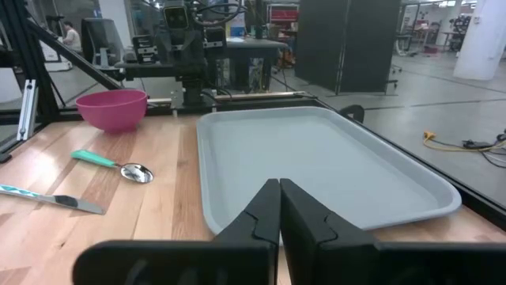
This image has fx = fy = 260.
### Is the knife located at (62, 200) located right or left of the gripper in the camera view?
left

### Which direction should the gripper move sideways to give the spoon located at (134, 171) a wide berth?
right

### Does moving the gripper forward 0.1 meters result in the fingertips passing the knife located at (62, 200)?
No

